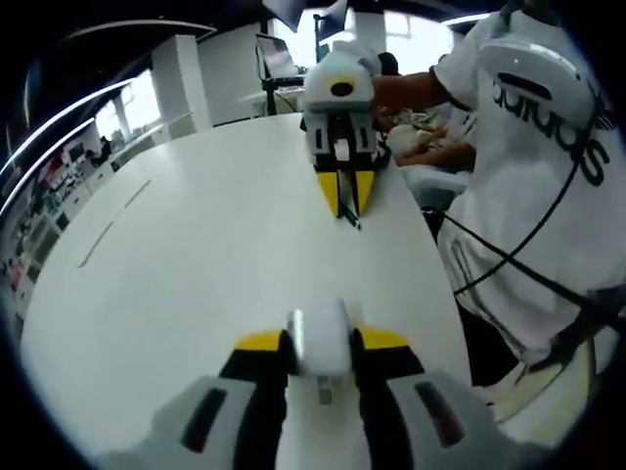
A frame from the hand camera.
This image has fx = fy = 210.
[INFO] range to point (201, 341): 131 mm
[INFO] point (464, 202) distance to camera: 315 mm
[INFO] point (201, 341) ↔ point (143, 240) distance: 209 mm
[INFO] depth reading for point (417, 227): 207 mm
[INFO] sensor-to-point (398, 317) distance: 139 mm
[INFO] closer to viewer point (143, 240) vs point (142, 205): point (143, 240)
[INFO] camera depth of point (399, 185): 269 mm
